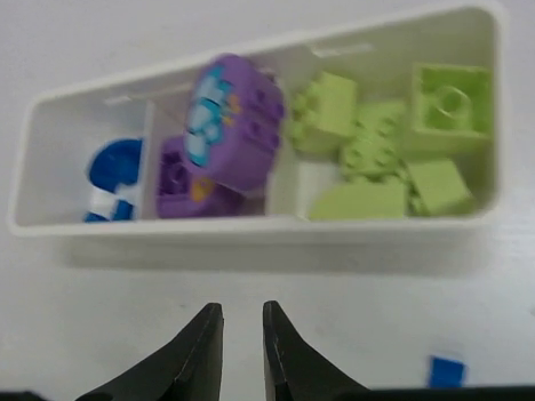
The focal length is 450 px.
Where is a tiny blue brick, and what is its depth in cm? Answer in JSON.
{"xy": [445, 370], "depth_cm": 21.6}
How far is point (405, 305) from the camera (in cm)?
23.4
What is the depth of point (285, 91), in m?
0.251
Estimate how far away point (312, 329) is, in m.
0.253
